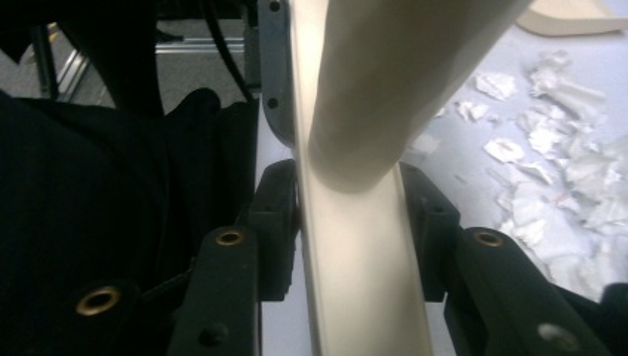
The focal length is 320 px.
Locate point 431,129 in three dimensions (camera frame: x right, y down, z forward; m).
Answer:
(0.087, -0.035, 0.237)

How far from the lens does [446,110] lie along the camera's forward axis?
24.6cm

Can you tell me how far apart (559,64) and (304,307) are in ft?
0.956

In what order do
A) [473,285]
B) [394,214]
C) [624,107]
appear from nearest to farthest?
[473,285], [394,214], [624,107]

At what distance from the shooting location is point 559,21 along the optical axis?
0.279 metres

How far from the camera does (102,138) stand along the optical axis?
0.898ft

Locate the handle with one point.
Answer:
(400,73)

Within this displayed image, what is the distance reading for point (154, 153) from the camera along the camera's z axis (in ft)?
0.902

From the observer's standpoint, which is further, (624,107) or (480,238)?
(624,107)

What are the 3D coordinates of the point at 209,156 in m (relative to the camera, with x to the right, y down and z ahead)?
(-0.089, -0.018, 0.276)

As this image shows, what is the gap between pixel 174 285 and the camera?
6.7 centimetres

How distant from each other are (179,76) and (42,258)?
1199 millimetres

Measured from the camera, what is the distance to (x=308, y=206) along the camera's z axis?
0.089 m

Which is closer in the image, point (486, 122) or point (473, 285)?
point (473, 285)

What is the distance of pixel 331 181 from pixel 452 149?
0.168m

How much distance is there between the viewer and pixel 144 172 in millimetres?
258

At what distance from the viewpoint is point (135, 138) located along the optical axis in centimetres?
28.5

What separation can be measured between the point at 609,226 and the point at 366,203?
202mm
